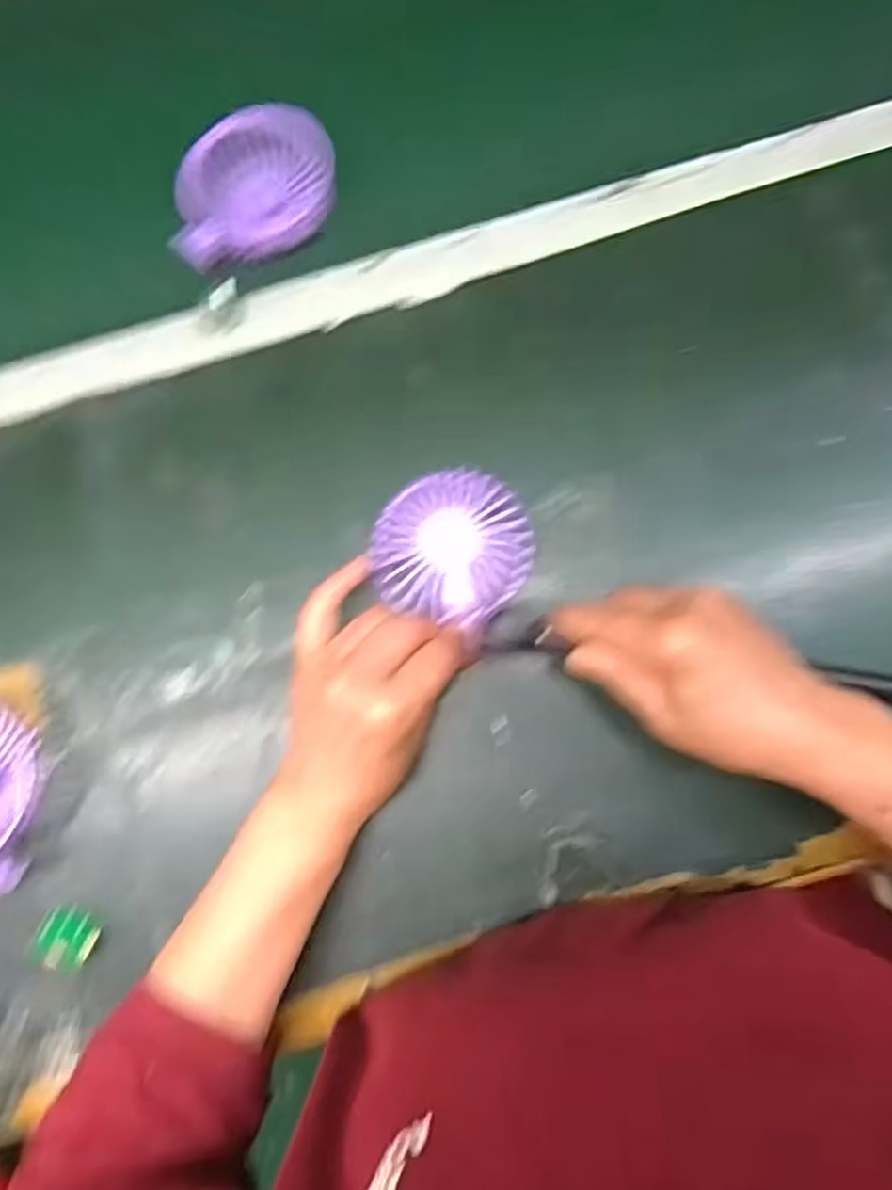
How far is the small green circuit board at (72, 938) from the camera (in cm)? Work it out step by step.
Edge pixels: (35, 936), (101, 936)
Real span ≈ 3.7 cm
Apparent span = 101 - 35 = 66 px
Focal length ≈ 700 px
Distance from the camera = focal length × real span / apparent span = 700 × 3.7 / 66 = 39.2 cm
